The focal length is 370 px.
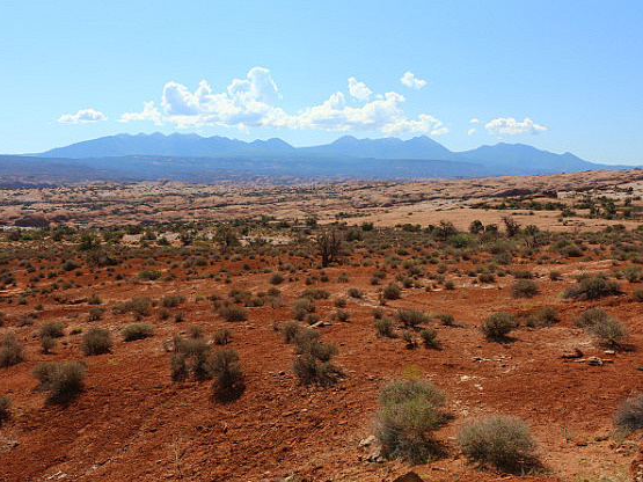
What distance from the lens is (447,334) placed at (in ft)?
36.5

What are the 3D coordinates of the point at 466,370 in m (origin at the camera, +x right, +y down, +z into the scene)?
(3.38, 3.01, 8.55)

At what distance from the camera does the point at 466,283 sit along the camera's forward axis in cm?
1826

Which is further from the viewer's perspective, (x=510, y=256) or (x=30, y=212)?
(x=30, y=212)

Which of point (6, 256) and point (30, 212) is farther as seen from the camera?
point (30, 212)

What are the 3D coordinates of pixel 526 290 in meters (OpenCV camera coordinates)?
(8.42, 2.03, 15.01)

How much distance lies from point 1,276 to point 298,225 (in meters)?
37.0

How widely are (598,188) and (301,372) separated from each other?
8786 cm

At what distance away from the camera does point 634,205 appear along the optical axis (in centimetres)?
4993

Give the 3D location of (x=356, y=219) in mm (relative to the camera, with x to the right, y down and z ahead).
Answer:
(5721, -3484, 60521)

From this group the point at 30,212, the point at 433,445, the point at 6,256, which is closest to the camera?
the point at 433,445

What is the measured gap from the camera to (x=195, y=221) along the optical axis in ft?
228

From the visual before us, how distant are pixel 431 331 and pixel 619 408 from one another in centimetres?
464

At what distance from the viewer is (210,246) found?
3699 cm

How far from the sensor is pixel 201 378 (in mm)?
8935

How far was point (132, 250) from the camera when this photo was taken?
3345 cm

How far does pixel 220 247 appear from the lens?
3539cm

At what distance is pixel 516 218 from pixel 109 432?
1884 inches

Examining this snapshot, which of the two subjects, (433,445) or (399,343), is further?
(399,343)

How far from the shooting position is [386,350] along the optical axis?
32.8 feet

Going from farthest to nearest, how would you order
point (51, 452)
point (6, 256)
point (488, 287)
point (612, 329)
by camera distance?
point (6, 256)
point (488, 287)
point (612, 329)
point (51, 452)

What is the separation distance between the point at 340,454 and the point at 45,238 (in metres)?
53.3

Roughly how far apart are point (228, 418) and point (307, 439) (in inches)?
69.9
